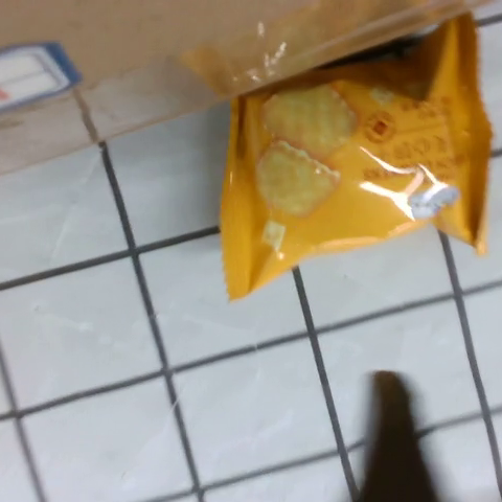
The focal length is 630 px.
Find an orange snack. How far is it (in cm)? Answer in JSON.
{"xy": [347, 167], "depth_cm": 17.7}
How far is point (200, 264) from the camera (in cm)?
20.3
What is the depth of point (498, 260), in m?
0.205
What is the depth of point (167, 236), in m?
0.202
